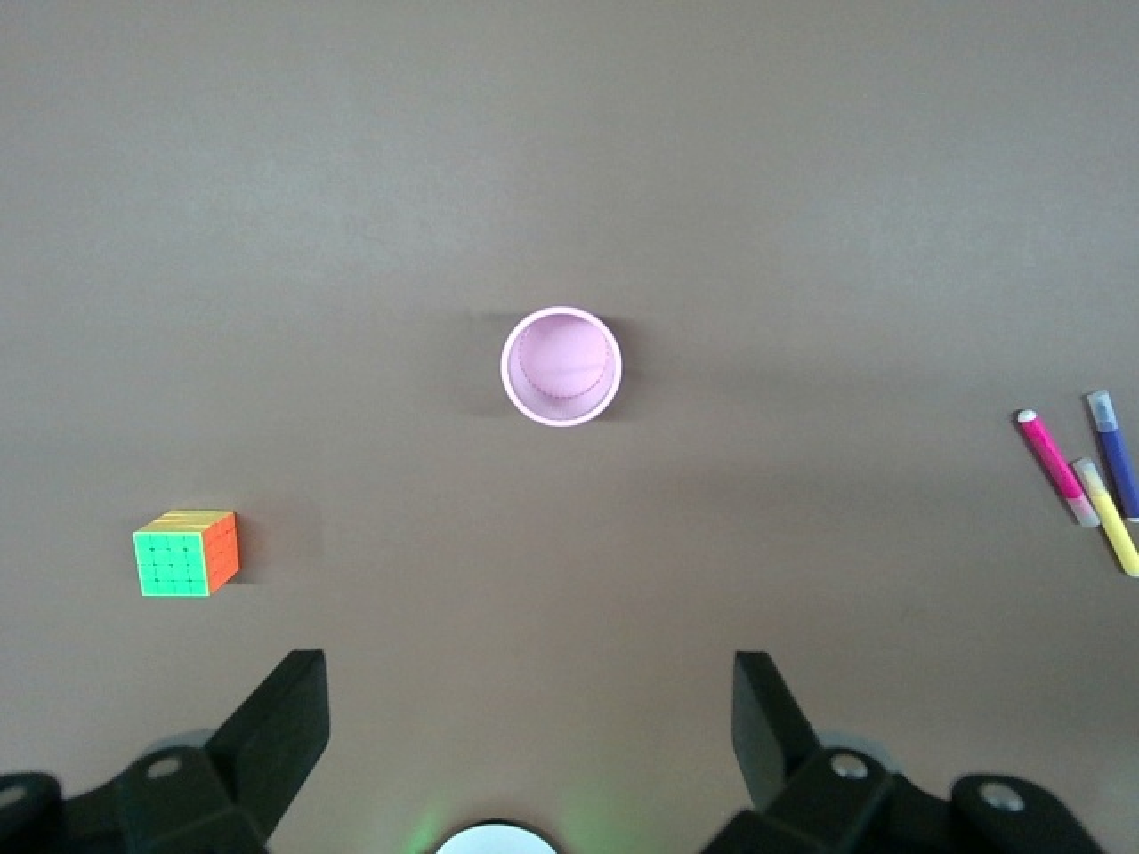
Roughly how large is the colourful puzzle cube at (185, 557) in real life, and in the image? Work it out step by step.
Physical size ~ 7.7 cm
Edges: (185, 511), (185, 595)
Size in the image = 595 - 511 = 84 px
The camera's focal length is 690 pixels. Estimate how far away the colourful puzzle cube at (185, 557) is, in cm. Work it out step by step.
Distance = focal length * physical size / size in the image = 690 * 7.7 / 84 = 63.2 cm
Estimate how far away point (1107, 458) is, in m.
0.62
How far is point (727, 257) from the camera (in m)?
0.59
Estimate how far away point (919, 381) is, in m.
0.62
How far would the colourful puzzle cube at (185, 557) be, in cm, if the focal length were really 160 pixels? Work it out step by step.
Distance = focal length * physical size / size in the image = 160 * 7.7 / 84 = 14.7 cm
